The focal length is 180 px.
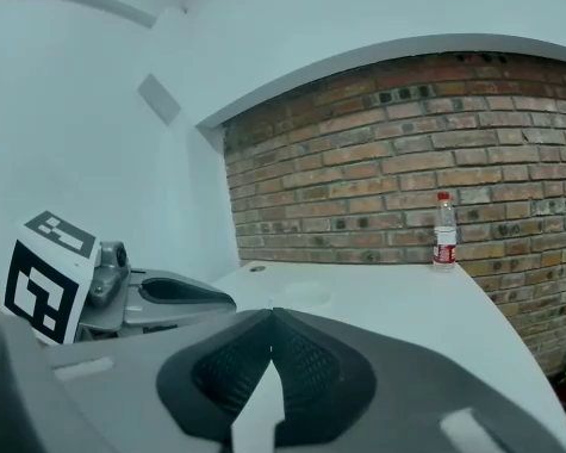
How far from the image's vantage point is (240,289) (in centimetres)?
55.5

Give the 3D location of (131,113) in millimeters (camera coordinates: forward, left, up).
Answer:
(561, 655, 496)

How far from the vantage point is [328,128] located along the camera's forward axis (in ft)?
1.916

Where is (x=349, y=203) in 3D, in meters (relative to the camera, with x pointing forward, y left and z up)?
(0.591, -0.227, 0.079)

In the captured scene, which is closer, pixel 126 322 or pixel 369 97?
pixel 126 322

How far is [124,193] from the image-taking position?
56.3 cm

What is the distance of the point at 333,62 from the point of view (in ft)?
1.418

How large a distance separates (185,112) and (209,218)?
0.495m

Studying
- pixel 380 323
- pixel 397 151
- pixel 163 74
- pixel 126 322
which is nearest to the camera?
pixel 126 322

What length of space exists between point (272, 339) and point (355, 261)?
0.575 meters

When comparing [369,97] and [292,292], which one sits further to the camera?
[369,97]

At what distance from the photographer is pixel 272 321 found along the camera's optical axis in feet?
0.323

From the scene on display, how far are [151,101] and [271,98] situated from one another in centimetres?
55.7

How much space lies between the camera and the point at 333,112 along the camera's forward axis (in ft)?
1.853

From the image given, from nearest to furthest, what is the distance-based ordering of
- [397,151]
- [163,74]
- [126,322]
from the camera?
[126,322] < [397,151] < [163,74]

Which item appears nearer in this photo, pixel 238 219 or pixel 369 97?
pixel 369 97

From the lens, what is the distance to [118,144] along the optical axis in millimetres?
532

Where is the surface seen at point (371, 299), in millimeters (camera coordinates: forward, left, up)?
(387, -209, -173)

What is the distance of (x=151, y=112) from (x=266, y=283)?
90.5 centimetres

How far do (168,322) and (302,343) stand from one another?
0.103 metres

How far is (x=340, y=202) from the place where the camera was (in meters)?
0.606

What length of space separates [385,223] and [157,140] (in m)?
0.986

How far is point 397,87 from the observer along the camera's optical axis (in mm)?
447
